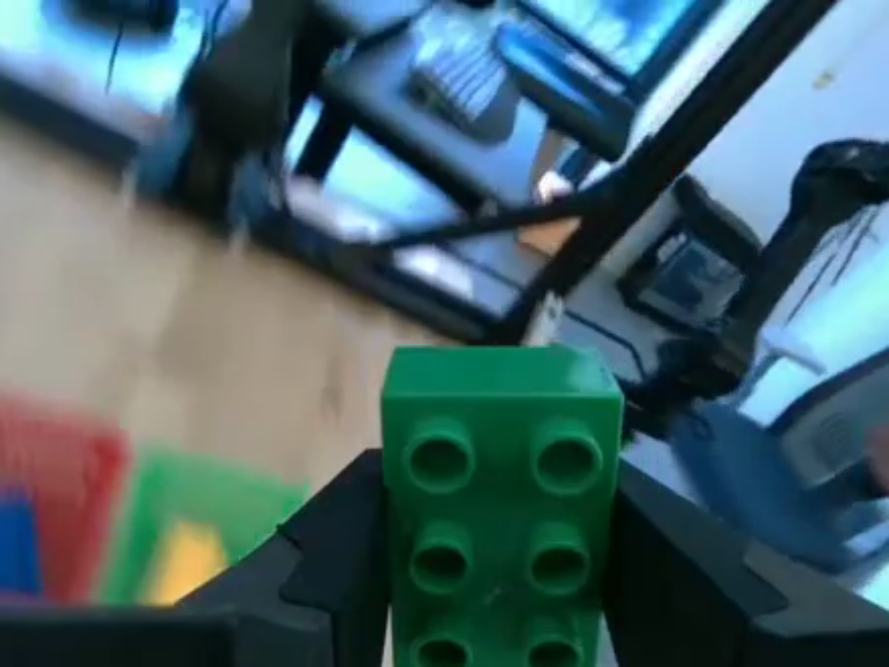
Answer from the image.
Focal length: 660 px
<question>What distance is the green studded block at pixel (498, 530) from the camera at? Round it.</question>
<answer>approximately 9 cm</answer>
